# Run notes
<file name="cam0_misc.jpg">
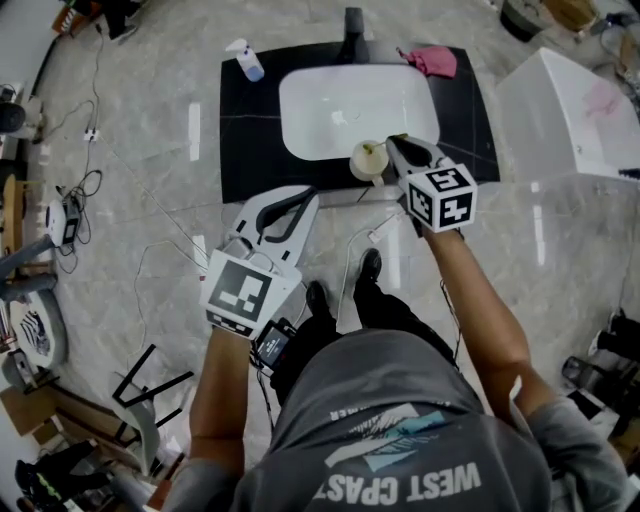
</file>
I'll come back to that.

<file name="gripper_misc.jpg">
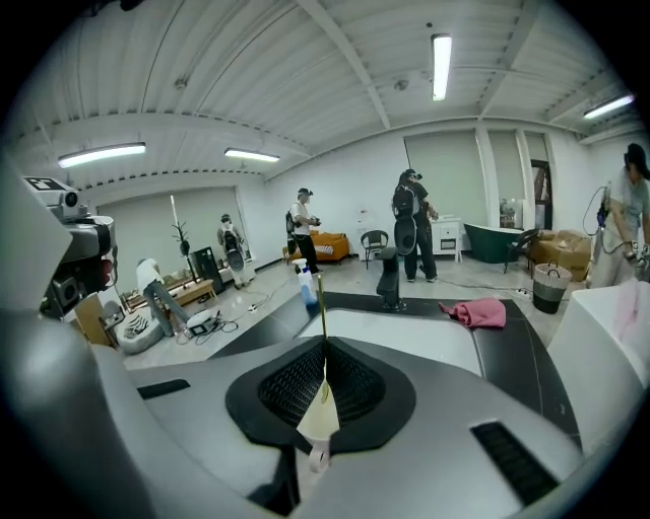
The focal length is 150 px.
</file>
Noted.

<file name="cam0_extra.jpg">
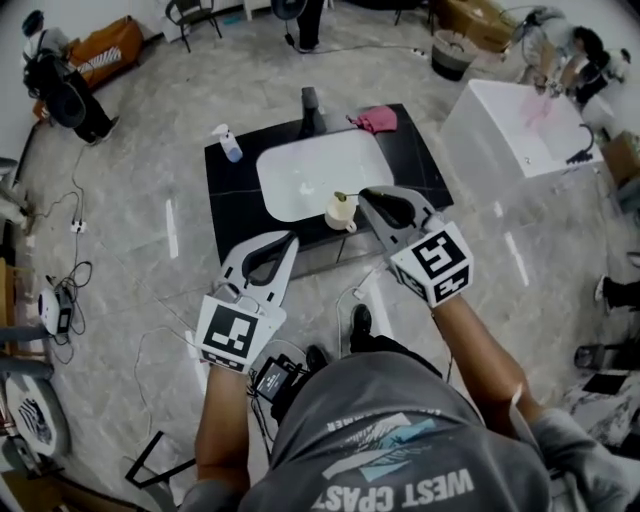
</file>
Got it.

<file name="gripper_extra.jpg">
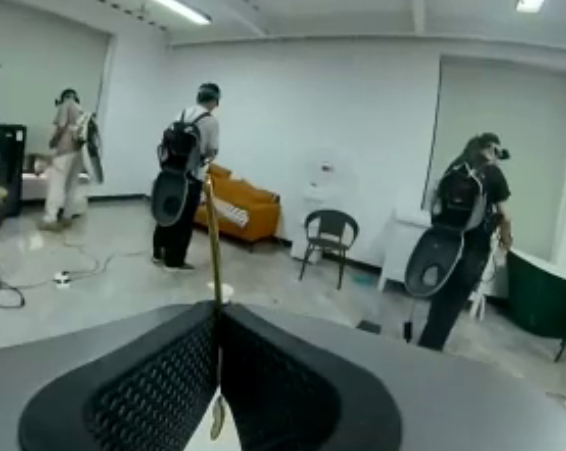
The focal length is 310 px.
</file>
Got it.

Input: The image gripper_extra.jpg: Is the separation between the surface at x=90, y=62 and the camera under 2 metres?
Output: Nope
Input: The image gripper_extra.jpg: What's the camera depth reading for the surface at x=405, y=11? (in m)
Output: That's 2.61 metres.
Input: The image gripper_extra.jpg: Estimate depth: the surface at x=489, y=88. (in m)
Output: I'd say 2.85 metres.
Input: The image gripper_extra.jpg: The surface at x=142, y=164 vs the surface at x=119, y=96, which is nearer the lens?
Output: Pretty sure it's the surface at x=119, y=96.
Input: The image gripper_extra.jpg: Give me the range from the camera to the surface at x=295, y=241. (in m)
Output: 3.59 metres or so.
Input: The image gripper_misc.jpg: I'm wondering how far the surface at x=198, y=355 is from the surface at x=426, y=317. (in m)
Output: The distance is about 2.01 metres.
